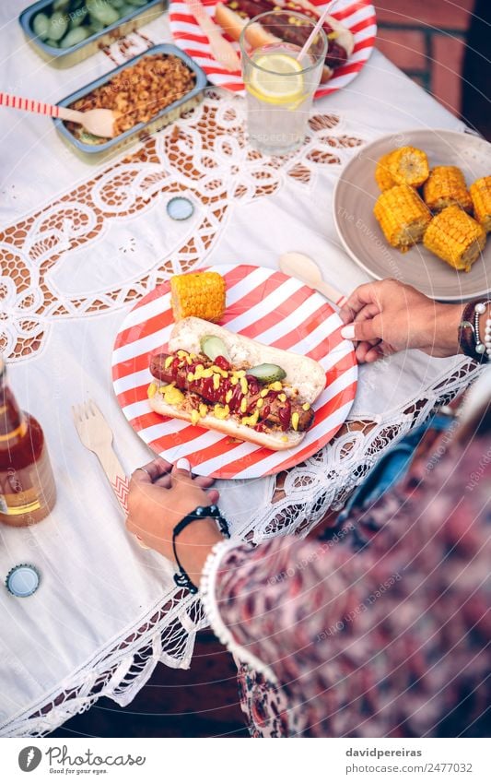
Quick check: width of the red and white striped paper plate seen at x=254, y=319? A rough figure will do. 227 mm
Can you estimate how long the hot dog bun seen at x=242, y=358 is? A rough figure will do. 143 mm
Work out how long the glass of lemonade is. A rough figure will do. 150 mm
